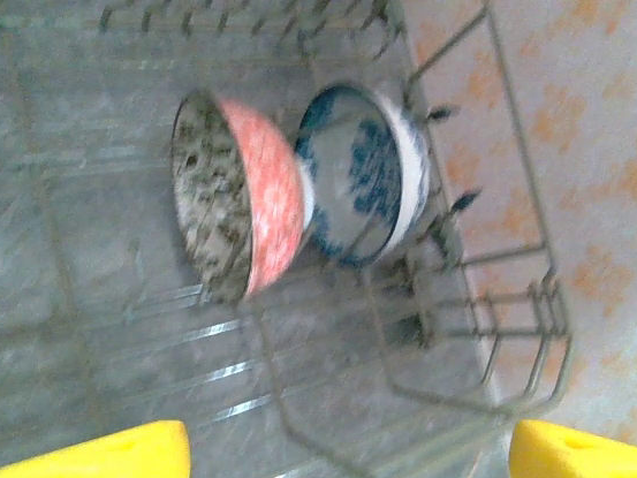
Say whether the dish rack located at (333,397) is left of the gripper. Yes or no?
yes
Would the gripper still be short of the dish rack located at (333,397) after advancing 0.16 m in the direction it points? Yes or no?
yes
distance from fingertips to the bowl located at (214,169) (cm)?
Looks like 24.5 cm.
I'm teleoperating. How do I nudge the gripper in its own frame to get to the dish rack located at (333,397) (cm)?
It's 1.3 cm left, 17.6 cm down and 21.3 cm forward in the gripper's frame.
